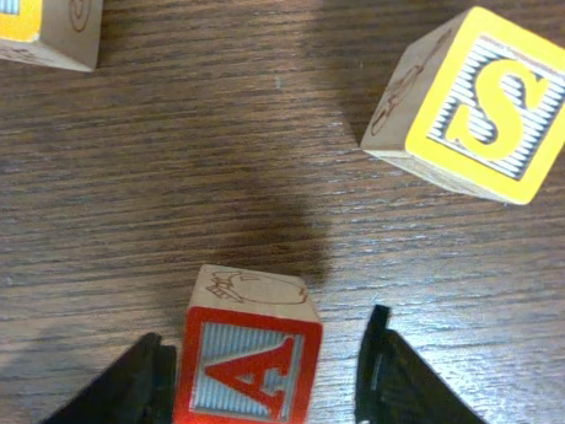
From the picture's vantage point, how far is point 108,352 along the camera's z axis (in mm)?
115

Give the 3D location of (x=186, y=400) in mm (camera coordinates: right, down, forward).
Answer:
(-21, 41, 84)

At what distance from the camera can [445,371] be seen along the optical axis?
12.6 cm

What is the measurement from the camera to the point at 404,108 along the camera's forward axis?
0.295 feet

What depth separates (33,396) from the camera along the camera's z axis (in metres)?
0.12

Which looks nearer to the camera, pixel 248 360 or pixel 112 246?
pixel 248 360

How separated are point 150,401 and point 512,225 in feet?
0.35

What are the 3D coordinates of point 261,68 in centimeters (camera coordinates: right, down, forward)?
(-0.6, -3.8, 10.6)

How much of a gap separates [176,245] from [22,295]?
0.05 m

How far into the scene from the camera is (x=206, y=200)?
0.11m

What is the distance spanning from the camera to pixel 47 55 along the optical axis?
83mm

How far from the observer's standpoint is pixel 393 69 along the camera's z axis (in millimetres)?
109

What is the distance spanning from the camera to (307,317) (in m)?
0.09

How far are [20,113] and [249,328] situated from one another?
0.275ft

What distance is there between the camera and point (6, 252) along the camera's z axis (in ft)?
0.35

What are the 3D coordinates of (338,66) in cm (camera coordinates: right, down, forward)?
(1.5, -3.9, 10.8)

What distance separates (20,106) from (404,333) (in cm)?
12.7

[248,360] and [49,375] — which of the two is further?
[49,375]

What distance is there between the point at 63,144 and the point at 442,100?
9.4 cm

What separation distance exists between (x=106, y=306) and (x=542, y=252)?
12.8 centimetres

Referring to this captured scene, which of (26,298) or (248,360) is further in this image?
(26,298)
